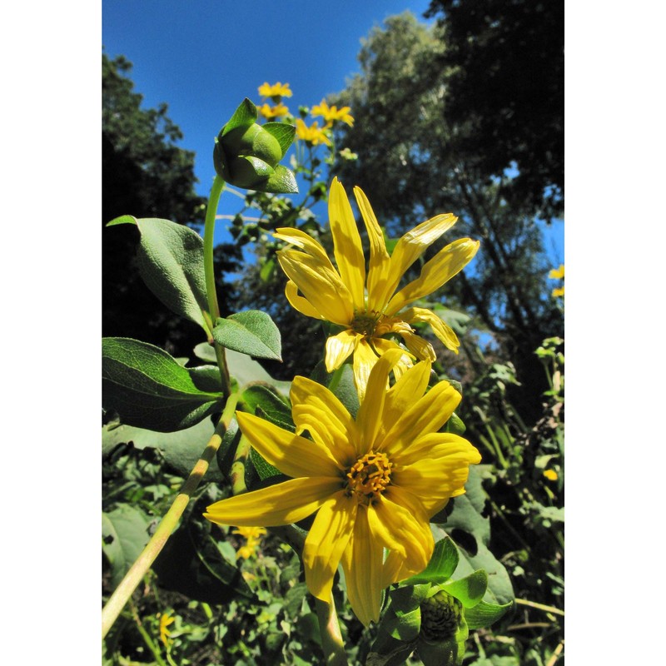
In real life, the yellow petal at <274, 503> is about 0.038 m long.
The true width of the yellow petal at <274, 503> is 0.011 m.
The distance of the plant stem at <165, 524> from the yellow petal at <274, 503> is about 0.030 m.
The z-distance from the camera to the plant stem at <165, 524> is 0.196 m.
